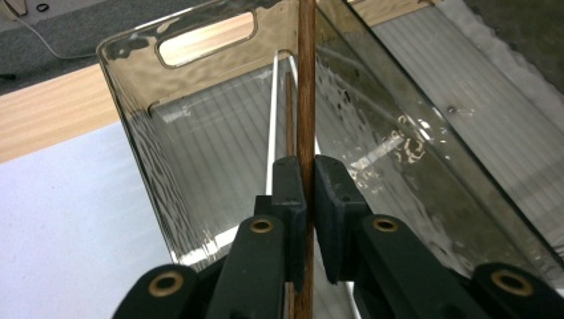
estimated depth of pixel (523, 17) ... 10.2 inches
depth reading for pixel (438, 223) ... 7.7 inches
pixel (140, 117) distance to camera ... 8.5 inches
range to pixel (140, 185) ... 9.2 inches
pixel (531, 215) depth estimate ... 8.8 inches
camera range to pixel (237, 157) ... 9.5 inches
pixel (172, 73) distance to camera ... 9.8 inches
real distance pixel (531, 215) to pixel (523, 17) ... 7.0 inches
